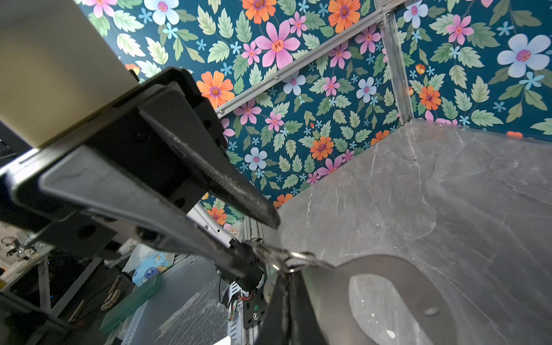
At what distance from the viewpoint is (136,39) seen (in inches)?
21.76

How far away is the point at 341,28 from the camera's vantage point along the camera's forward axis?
673mm

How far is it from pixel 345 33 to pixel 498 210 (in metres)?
0.623

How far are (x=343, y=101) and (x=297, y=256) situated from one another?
74.7cm

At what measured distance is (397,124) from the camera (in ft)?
2.794

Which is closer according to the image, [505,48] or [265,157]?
[505,48]

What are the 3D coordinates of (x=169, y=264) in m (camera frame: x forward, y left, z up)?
(0.780, 0.485, -0.371)

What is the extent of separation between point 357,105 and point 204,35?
23.11 inches

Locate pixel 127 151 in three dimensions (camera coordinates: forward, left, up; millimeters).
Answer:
(94, 79, 7)

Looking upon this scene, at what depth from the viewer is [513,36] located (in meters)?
0.425

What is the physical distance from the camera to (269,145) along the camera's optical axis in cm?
75.3

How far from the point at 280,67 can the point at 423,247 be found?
0.628 meters

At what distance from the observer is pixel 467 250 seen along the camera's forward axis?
35.6 cm

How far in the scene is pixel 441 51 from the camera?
579 millimetres

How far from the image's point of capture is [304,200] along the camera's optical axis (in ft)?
2.314

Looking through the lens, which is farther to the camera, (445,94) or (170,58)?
(445,94)

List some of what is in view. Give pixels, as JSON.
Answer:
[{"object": "keyring", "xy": [294, 258]}]

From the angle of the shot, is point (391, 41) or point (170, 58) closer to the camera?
point (170, 58)
